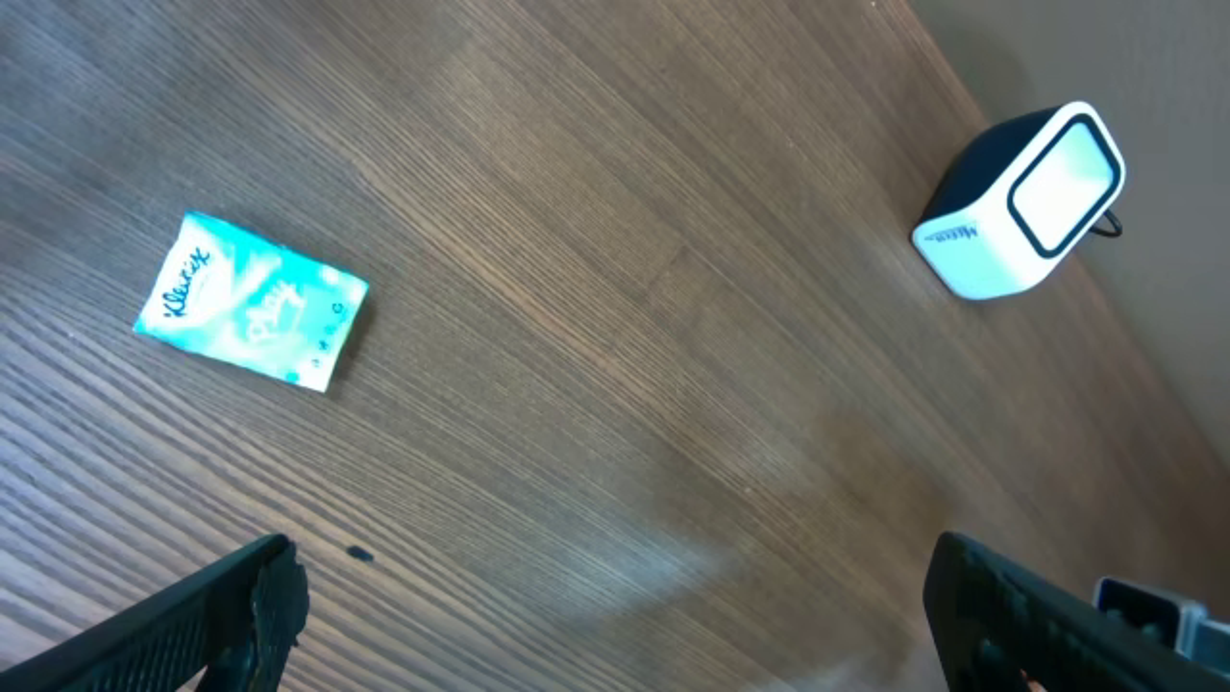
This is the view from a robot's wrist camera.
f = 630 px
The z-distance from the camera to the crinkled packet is 25.1 cm.
